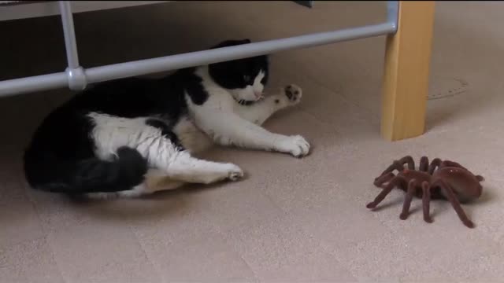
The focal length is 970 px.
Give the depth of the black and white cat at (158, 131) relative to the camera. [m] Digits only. 1.53
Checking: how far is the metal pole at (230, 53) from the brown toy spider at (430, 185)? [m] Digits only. 0.37
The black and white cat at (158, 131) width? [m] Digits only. 0.18
